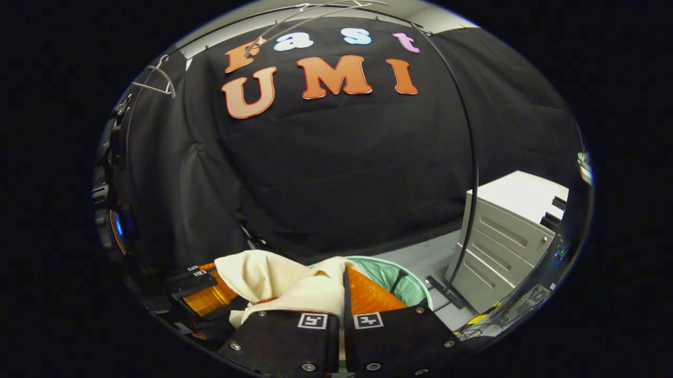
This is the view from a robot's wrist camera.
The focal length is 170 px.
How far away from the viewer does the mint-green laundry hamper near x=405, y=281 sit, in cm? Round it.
approximately 33 cm
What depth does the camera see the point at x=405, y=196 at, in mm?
approximately 879 mm
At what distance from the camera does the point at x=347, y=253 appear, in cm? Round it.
approximately 93 cm
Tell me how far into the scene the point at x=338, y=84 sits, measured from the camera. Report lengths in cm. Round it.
approximately 70 cm
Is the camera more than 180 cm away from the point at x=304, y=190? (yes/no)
no
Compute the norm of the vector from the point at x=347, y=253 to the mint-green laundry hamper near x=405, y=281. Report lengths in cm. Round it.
approximately 64 cm
